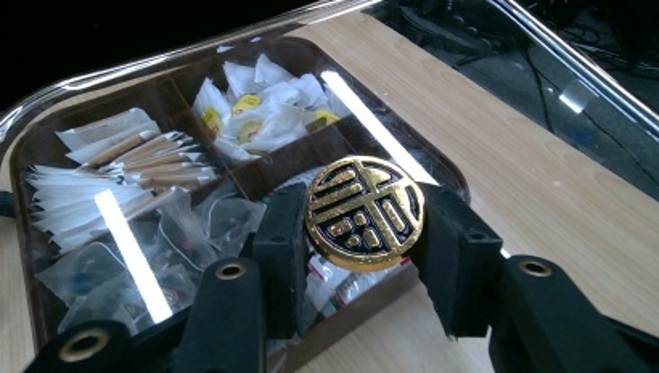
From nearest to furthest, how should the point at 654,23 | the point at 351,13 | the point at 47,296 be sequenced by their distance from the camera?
the point at 47,296 → the point at 351,13 → the point at 654,23

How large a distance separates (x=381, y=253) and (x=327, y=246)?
0.043 ft

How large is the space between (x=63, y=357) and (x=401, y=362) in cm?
20.8

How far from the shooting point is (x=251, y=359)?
0.05 meters

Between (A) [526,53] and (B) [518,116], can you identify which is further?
(A) [526,53]

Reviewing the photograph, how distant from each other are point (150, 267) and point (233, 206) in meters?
0.06

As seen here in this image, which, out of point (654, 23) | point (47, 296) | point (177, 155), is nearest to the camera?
point (47, 296)

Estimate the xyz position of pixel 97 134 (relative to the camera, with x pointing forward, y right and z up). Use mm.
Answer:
(282, -188, 42)

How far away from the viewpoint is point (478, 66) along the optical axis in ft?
4.87

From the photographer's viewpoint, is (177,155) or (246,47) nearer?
(177,155)

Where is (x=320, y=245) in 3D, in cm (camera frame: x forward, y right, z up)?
(8.5, -0.2, -1.4)

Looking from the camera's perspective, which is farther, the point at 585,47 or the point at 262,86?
the point at 585,47

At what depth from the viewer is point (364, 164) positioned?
96 millimetres

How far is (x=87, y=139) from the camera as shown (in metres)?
0.28

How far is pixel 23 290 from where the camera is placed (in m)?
0.26

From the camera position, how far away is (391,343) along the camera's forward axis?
22.8 cm

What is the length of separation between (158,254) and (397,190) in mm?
188

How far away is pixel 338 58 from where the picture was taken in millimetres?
417

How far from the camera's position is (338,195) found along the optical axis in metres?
0.09

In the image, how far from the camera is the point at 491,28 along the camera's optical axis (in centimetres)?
145.7

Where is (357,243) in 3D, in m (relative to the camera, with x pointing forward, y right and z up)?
(0.085, 0.007, -0.014)

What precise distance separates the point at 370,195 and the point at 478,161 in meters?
0.26

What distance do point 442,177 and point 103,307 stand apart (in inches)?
8.69
